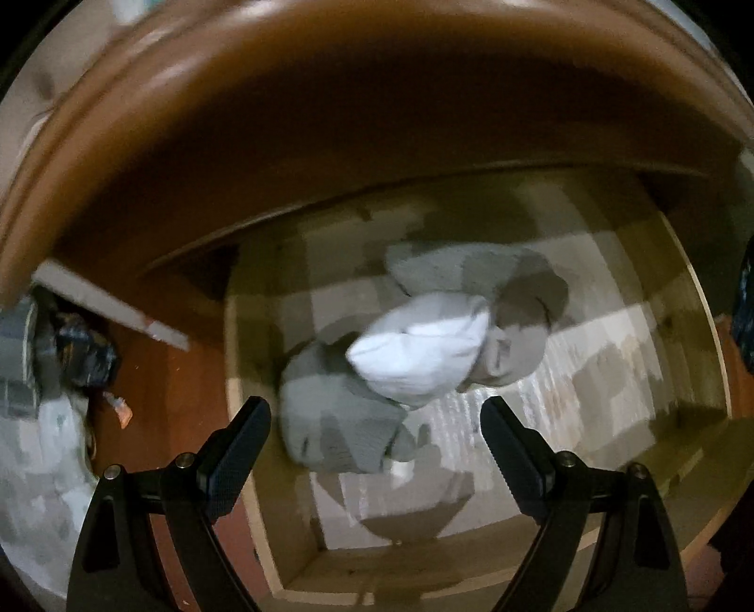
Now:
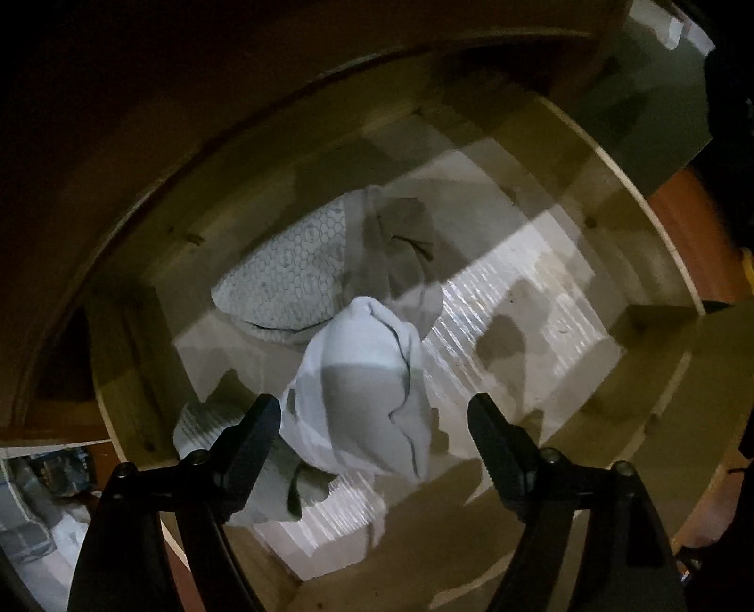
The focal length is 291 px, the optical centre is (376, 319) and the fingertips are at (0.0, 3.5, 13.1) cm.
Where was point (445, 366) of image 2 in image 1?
[539, 396]
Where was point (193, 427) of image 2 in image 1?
[320, 362]
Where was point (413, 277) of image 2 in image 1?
[535, 317]
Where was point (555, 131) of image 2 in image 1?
[663, 243]
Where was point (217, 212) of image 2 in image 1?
[395, 203]
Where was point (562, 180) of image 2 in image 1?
[657, 283]
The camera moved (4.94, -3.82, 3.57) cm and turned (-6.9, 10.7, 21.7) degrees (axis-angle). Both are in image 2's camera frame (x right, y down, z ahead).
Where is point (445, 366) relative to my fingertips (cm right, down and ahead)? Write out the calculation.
Match in image 1: (539, 396)
Lens distortion: large, but it mostly cancels out here
With the camera's turn undone = (539, 396) rotated by (6.9, -10.7, -21.7) degrees = (482, 306)
Parallax in y = 306 - 366 = -60 px
Pixels from centre = 306 - 319 = -13 px
Depth = (focal length × move down - pixels from centre × move ahead) / parallax = (291 × (-3.82) - (-13) × 3.57) / (-60) = (-1111.62 - (-46.41)) / (-60) = -1065.21 / (-60) = 17.8 cm
Right of the camera = (x - centre x) × depth / focal length = (445 - 376) × 17.8 / 291 = 4.2 cm
Down from the camera = (y - centre y) × depth / focal length = (366 - 319) × 17.8 / 291 = 2.9 cm
Offset = (right, down, depth) - fingertips = (4.2, 2.9, 17.8) - (0.0, 3.5, 13.1) = (4.2, -0.6, 4.7) cm
If I closed now, would that point be between the fingertips? no
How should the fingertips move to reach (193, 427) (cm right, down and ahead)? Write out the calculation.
Match in image 1: (320, 362)
Lens distortion: too large to triangulate
Estimated depth ≈ 13.6 cm
Right of the camera ≈ -10.6 cm
Down from the camera ≈ 6.2 cm
Offset = (right, down, depth) - fingertips = (-10.6, 6.2, 13.6) - (0.0, 3.5, 13.1) = (-10.6, 2.7, 0.5) cm
If I closed now, would that point be between the fingertips? no
